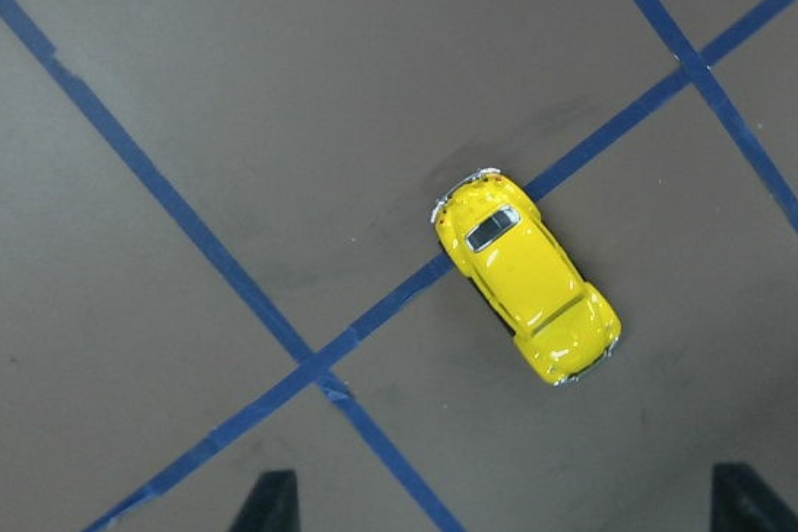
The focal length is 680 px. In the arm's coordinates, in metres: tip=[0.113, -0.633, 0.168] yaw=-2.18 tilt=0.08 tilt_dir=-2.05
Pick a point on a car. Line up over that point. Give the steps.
Car: pixel (561, 323)
Where the gripper would land: (447, 323)
Offset right in the picture ≈ 0.051 m
Offset up in the picture ≈ 0.005 m
Picture right, in the arm's axes = (cos(yaw), sin(yaw)) = (cos(-2.18), sin(-2.18)) = (-0.572, -0.820)
Picture up, in the arm's axes = (-sin(yaw), cos(yaw)) = (0.820, -0.572)
Move = offset right × picture right + offset up × picture up = 0.051 × (-0.572, -0.820) + 0.005 × (0.820, -0.572) = (-0.025, -0.045) m
Goal = tip + move = (0.113, -0.633) + (-0.025, -0.045) = (0.088, -0.678) m
Distance to move = √((-0.025)² + (-0.045)²) = 0.051 m
Already lined up (within 0.02 m)? 0.051 ≥ 0.02, so no
